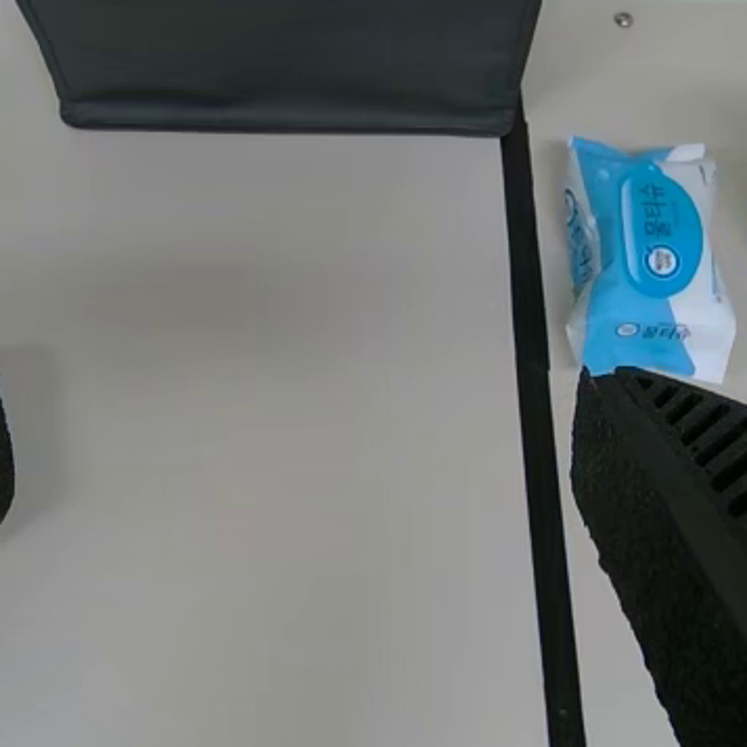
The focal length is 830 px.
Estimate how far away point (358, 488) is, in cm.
44.2
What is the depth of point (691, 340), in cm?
44.4
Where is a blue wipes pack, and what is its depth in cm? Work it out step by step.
Position in the image: (653, 308)
Endpoints: (571, 261), (713, 259)
Span in pixels = sqrt((713 - 571)^2 + (261 - 259)^2) = 142 px
Physical span: about 7.8 cm
Depth = focal length * physical span / span in pixels = 830 * 7.8 / 142 = 45.6 cm
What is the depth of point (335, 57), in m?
0.492
